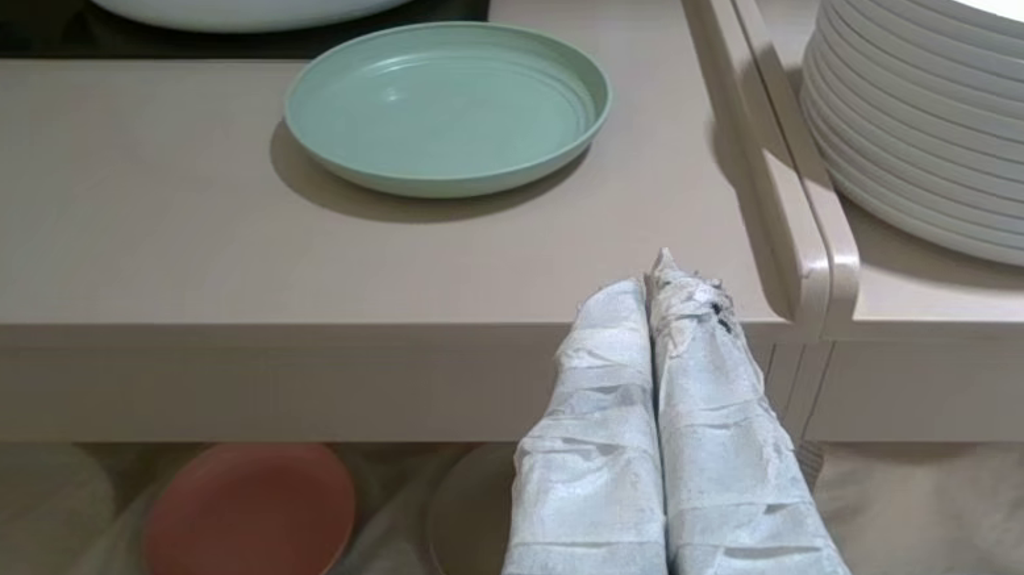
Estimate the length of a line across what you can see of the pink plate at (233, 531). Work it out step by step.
True size ≈ 19.5 cm
Edges: (144, 531), (353, 531)
Size in pixels = 353 - 144 = 209 px
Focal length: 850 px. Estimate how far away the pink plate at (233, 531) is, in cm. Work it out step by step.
Depth = focal length × true size / size in pixels = 850 × 19.5 / 209 = 79.3 cm
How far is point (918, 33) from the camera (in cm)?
38.4
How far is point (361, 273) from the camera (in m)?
0.42
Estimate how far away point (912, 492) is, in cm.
66.7
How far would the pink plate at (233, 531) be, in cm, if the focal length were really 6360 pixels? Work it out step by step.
Depth = focal length × true size / size in pixels = 6360 × 19.5 / 209 = 593.4 cm
